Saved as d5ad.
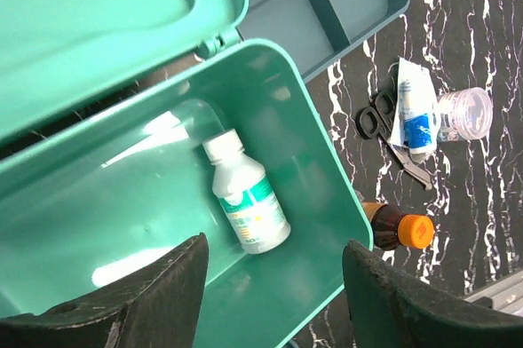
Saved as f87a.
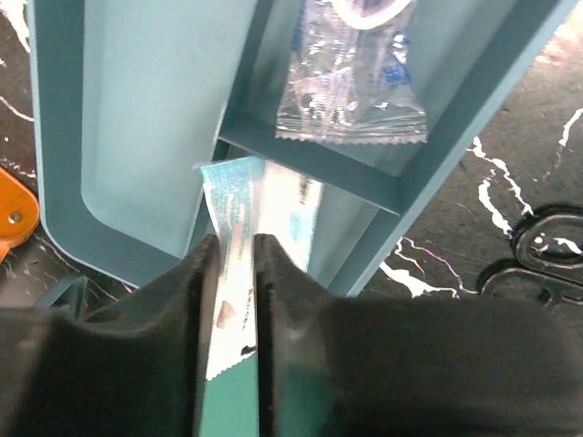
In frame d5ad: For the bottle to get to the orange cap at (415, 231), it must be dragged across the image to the right.
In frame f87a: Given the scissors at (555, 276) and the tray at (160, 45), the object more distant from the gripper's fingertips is the scissors.
